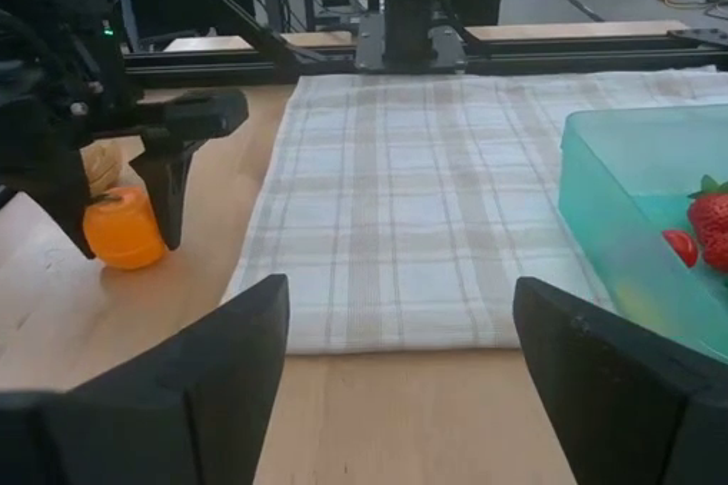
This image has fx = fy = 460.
To drop the orange ribbed toy fruit near column 122, row 226 out of the shot soonest, which way should the camera pan, left or right?
[1] right [2] left
[1]
Would you agree or disagree that, from the camera's view, the orange ribbed toy fruit near column 122, row 226 is not on the gripper's left?
[1] disagree [2] agree
[1]
